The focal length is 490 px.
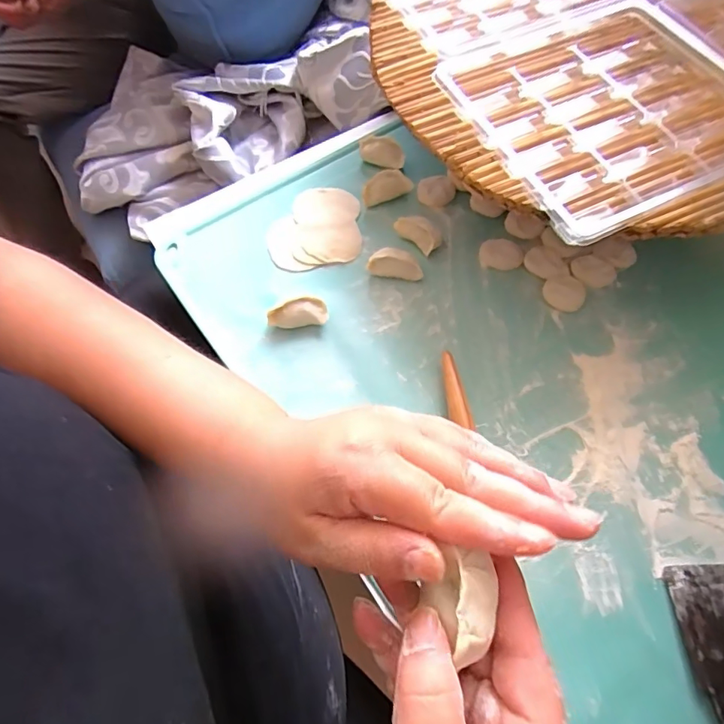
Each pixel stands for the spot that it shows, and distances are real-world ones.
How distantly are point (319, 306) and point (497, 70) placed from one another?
0.26 m

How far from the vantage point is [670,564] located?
366mm

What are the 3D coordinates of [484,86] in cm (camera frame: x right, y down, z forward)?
(10.7, -24.0, 43.0)

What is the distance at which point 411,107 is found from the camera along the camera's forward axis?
0.42 meters

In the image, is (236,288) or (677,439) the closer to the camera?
(677,439)

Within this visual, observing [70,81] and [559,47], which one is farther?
[70,81]

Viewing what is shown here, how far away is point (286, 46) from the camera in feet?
2.49

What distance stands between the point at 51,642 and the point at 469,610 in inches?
5.33

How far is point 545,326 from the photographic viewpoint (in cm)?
45.8

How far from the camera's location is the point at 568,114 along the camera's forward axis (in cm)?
40.7

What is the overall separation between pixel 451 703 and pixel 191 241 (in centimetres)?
47.0

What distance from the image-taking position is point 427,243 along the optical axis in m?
0.48

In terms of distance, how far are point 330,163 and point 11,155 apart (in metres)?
0.55

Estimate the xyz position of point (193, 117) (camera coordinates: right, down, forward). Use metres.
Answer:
(-0.225, -0.327, 0.658)

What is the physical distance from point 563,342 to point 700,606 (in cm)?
22.4

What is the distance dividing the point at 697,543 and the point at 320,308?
35.4 cm

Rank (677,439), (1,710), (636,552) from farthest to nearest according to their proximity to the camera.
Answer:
(677,439) → (636,552) → (1,710)

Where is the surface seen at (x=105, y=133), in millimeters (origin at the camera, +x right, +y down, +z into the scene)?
(-374, -334, 718)

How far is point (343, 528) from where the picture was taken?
18.6 centimetres

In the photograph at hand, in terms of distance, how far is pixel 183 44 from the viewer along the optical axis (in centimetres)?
83.6

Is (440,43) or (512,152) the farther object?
(440,43)

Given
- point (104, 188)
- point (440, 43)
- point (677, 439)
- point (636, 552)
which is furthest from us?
point (104, 188)

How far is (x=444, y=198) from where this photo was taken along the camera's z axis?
524 mm
